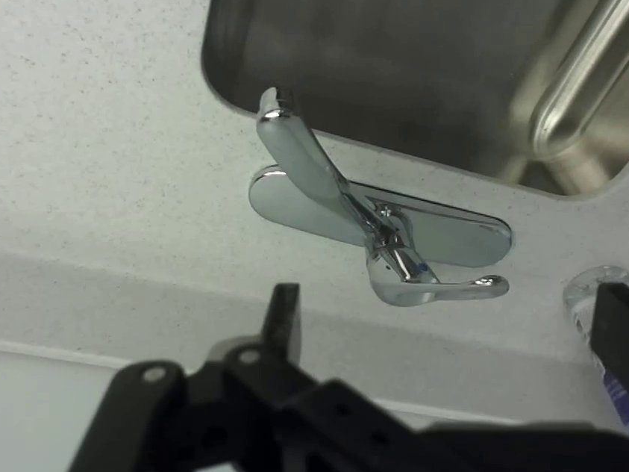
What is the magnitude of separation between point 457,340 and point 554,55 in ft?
1.051

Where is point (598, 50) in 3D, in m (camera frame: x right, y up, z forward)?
(0.284, 0.185, 0.533)

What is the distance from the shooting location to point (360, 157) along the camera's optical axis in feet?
1.521

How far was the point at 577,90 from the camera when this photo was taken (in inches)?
21.91

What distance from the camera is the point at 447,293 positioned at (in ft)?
1.283

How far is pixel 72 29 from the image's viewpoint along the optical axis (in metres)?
0.399

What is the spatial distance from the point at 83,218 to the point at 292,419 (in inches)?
18.44

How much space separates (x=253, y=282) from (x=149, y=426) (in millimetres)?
467

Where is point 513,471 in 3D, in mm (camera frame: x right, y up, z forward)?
(31, -37, 85)

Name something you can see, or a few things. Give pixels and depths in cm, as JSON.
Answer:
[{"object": "faucet handle", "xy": [455, 290], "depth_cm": 37.5}]

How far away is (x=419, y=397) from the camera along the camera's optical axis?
537 millimetres

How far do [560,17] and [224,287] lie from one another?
1.428ft

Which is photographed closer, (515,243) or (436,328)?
(515,243)

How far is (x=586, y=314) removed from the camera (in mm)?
519

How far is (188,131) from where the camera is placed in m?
0.453

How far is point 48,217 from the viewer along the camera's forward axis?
50.8 centimetres

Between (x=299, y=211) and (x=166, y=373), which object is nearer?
(x=166, y=373)

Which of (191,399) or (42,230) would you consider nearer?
(191,399)
